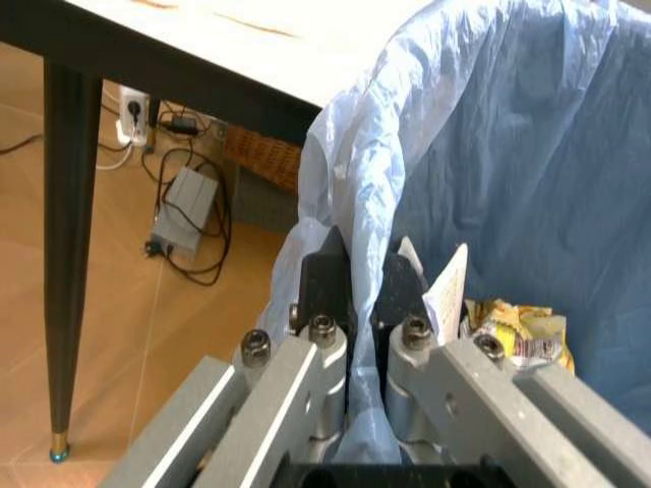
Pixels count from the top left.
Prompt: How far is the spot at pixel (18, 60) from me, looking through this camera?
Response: 112.1 cm

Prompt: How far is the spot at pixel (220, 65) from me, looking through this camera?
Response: 23.0 cm

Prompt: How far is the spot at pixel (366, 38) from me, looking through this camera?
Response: 32.6 cm

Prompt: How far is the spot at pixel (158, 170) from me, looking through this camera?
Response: 113.5 cm

